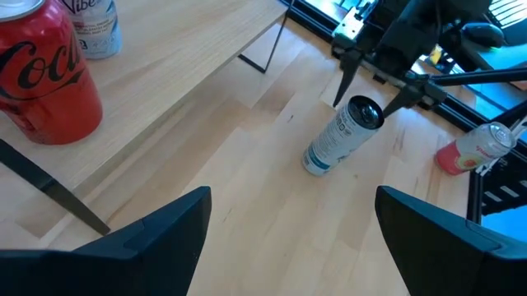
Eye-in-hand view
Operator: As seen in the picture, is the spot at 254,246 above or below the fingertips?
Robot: Below
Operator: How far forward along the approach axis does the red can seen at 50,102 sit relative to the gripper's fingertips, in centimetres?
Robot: 8.8 cm
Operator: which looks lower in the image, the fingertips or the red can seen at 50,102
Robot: The fingertips
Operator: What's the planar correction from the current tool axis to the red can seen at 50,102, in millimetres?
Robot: Left by 161 mm, then up by 24 mm
